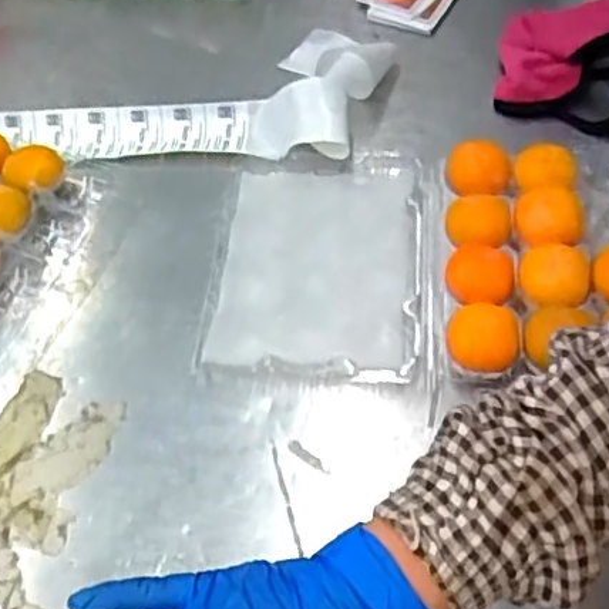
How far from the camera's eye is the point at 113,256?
69.7 centimetres

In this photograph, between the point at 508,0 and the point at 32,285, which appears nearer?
the point at 32,285

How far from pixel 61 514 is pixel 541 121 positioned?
51.2cm

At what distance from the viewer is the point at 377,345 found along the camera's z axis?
0.614 meters

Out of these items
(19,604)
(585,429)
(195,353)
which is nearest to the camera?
(585,429)

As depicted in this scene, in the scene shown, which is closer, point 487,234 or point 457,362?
point 457,362

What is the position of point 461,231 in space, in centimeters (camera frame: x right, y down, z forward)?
(12.4, -5.8, 64.5)

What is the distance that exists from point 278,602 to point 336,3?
2.089 ft

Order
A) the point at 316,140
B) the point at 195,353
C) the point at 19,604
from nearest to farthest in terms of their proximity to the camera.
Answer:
the point at 19,604
the point at 195,353
the point at 316,140

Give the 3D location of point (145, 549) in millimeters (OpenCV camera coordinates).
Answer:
(-108, 167, 570)

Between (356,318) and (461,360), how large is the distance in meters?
0.096

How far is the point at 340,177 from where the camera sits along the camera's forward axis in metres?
0.712

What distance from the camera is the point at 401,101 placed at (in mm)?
747

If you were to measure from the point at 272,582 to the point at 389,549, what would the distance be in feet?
0.176

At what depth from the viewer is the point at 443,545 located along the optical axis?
0.343 metres

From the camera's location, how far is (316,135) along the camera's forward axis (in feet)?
2.273

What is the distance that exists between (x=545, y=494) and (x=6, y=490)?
407 millimetres

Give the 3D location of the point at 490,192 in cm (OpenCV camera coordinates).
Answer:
(14.9, -9.0, 65.2)

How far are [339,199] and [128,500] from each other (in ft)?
0.983

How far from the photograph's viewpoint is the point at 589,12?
0.679 meters

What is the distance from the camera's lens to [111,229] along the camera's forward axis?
71.0 cm

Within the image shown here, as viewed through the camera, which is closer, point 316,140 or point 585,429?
point 585,429

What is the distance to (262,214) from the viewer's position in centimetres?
70.0
